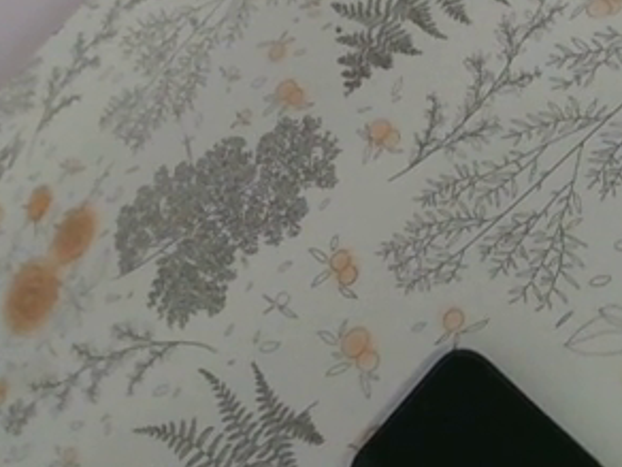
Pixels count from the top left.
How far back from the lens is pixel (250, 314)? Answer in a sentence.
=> From the look of it, pixel (250, 314) is 41.6 cm from the camera.
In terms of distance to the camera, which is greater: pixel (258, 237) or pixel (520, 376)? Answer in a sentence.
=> Depth comparison of pixel (258, 237) and pixel (520, 376): the farther is pixel (258, 237).
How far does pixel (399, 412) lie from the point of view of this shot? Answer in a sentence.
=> Pixel (399, 412) has a depth from the camera of 35.8 cm.
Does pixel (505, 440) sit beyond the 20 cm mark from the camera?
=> yes
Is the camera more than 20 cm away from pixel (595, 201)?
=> yes
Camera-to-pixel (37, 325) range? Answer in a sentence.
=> Relative to the camera, pixel (37, 325) sits at a depth of 48.2 cm.
